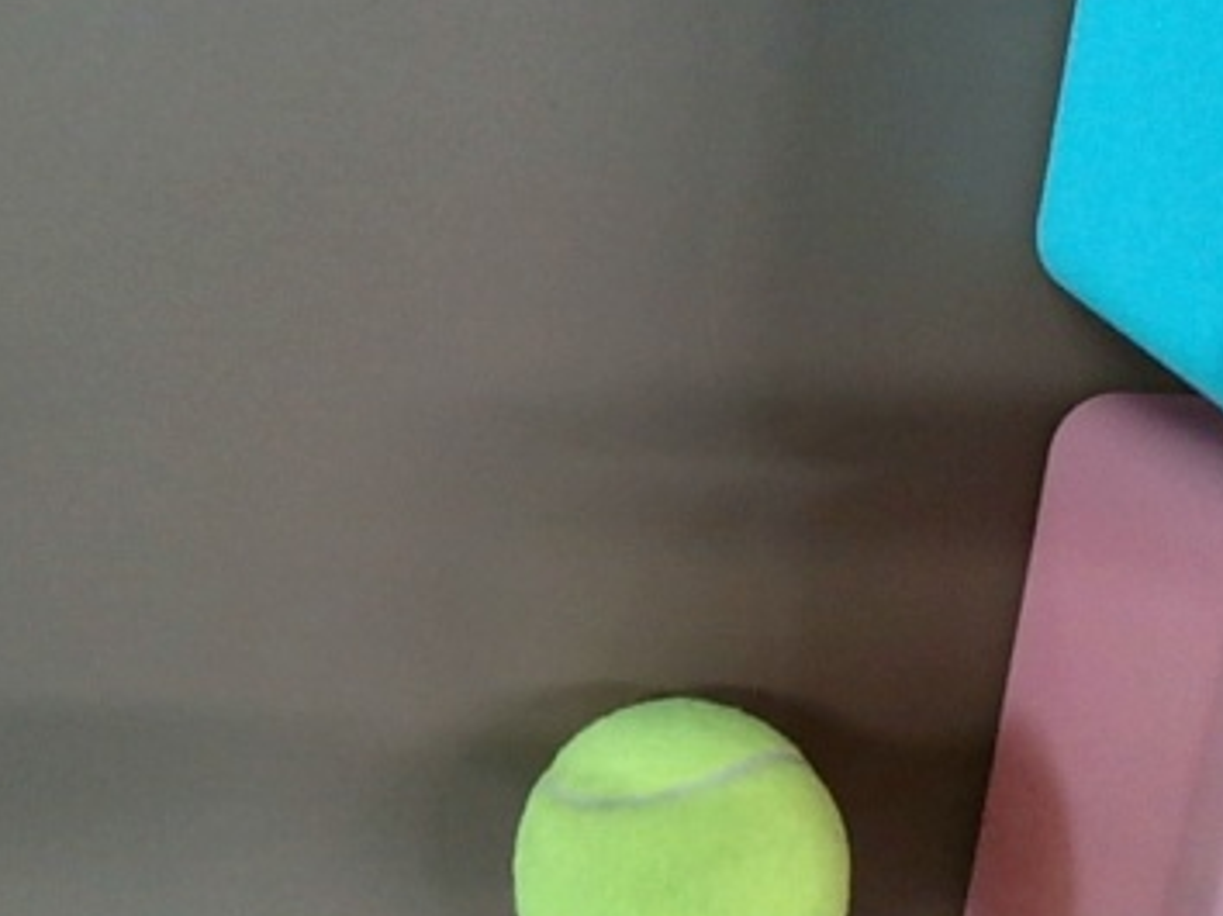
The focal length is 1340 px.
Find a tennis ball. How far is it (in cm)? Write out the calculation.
Position in the image: (685, 841)
Endpoints: (516, 874), (848, 874)
Size in the image = 848 - 516 = 332 px
True size: about 6.1 cm
Depth = focal length * true size / size in the image = 1340 * 6.1 / 332 = 24.6 cm
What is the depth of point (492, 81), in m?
0.237
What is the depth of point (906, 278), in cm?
25.5
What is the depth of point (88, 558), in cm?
25.9
